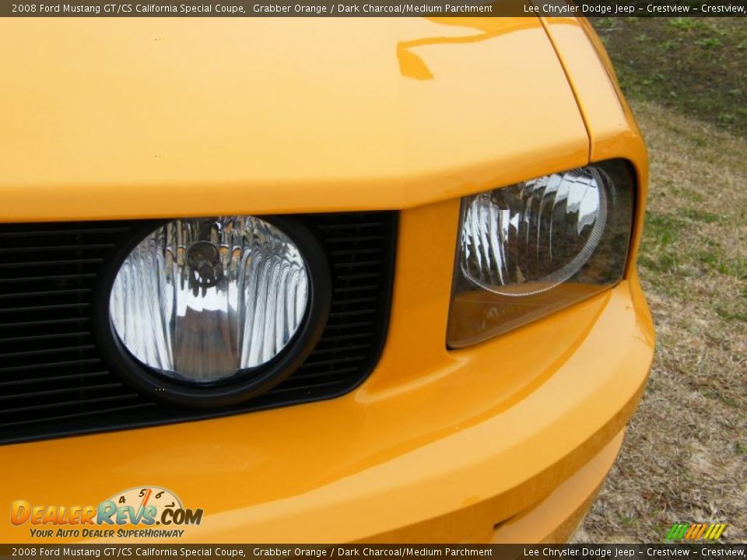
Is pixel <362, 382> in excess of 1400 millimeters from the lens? No
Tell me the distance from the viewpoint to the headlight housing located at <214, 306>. Roughly 940 millimeters from the viewpoint.
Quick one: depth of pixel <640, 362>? The depth is 1096 millimeters.
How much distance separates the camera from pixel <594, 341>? The camera is 1081 millimeters from pixel <594, 341>.
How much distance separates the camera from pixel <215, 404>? 944 millimeters.
